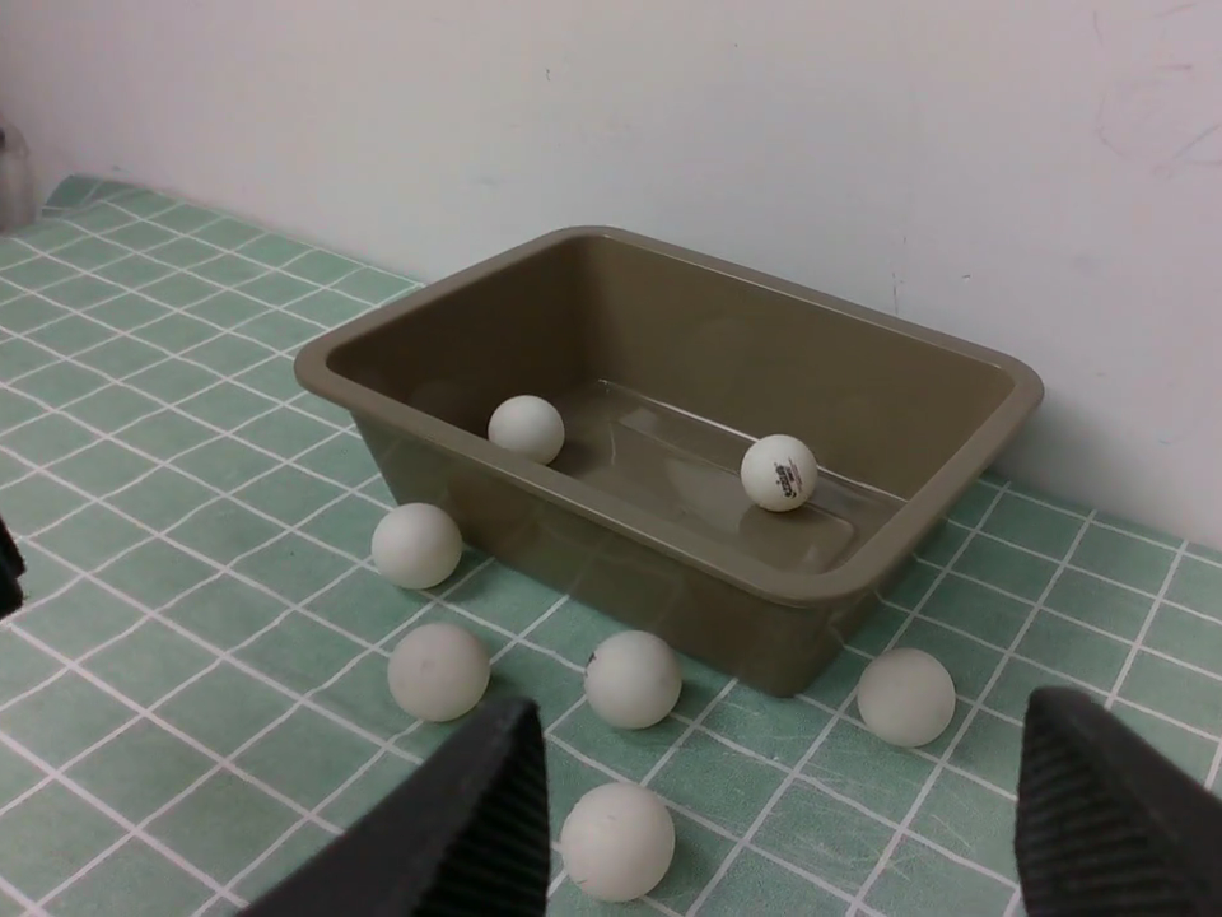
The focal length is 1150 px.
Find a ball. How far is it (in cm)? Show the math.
Pixel: (438, 670)
Endpoints: (416, 716), (460, 628)
Size in the image = √((460 - 416)² + (716 - 628)²) = 98 px
Real size ≈ 4.0 cm
Depth = focal length × real size / size in the image = 1150 × 4.0 / 98 = 46.9 cm
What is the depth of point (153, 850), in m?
0.435
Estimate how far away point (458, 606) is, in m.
0.559
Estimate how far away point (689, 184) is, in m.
0.699
